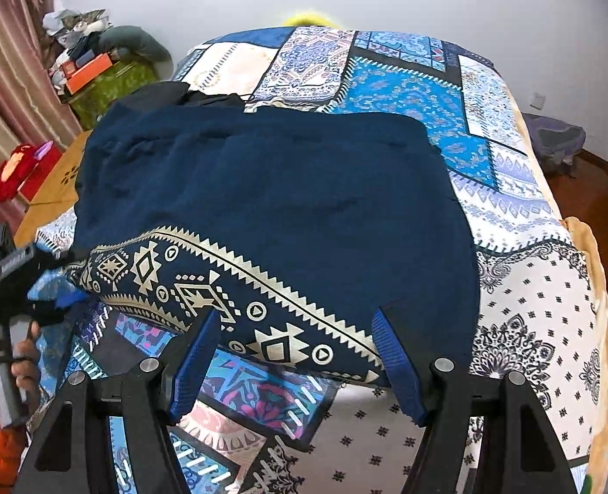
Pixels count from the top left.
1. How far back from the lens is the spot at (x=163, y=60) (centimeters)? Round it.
118
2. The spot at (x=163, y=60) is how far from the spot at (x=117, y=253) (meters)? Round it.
1.68
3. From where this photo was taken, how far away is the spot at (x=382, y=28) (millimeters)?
895
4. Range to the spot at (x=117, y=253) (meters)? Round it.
0.18
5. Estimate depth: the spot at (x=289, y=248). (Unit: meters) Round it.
0.17
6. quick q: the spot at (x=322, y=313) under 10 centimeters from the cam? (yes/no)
No.
